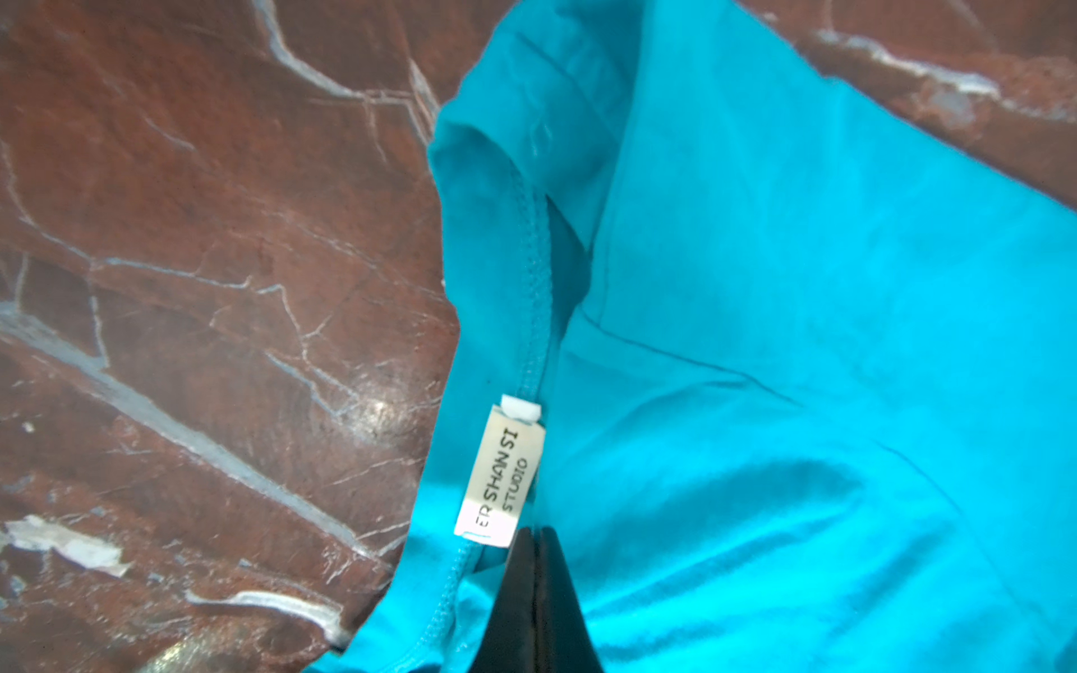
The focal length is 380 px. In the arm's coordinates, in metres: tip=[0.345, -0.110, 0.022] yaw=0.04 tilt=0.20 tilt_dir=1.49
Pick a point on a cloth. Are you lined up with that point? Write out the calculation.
Cloth: pixel (772, 298)
Where the gripper would land: (532, 520)
Offset right in the picture ≈ 0.056 m
Offset up in the picture ≈ 0.059 m
Picture right, in the arm's axes = (cos(yaw), sin(yaw)) = (cos(0.04), sin(0.04)) = (0.999, 0.040)
Picture up, in the arm's axes = (-sin(yaw), cos(yaw)) = (-0.040, 0.999)
Move = offset right × picture right + offset up × picture up = 0.056 × (0.999, 0.040) + 0.059 × (-0.040, 0.999) = (0.054, 0.061) m
Target = tip + move = (0.345, -0.110) + (0.054, 0.061) = (0.399, -0.049) m
Distance to move = √(0.054² + 0.061²) = 0.081 m
Lined up (within 0.02 m)? 0.081 ≥ 0.02, so no
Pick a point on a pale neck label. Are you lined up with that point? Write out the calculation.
Pale neck label: pixel (510, 450)
Where the gripper would land: (532, 520)
Offset right in the picture ≈ -0.005 m
Offset up in the picture ≈ 0.021 m
Picture right, in the arm's axes = (cos(yaw), sin(yaw)) = (cos(0.04), sin(0.04)) = (0.999, 0.040)
Picture up, in the arm's axes = (-sin(yaw), cos(yaw)) = (-0.040, 0.999)
Move = offset right × picture right + offset up × picture up = -0.005 × (0.999, 0.040) + 0.021 × (-0.040, 0.999) = (-0.006, 0.021) m
Target = tip + move = (0.345, -0.110) + (-0.006, 0.021) = (0.339, -0.089) m
Distance to move = √((-0.006)² + 0.021²) = 0.022 m
Lined up (within 0.02 m)? 0.022 ≥ 0.02, so no
